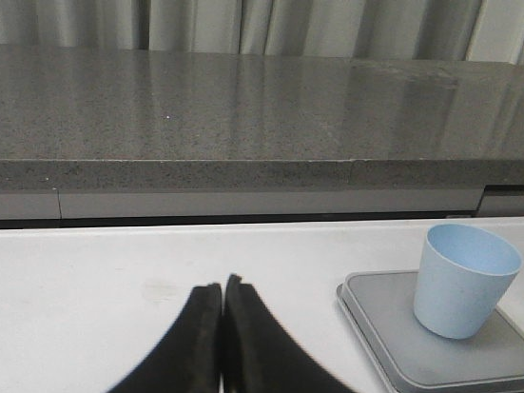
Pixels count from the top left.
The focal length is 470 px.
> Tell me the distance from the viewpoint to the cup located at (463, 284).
370 mm
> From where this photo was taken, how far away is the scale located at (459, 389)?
372 mm
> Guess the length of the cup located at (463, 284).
100 mm
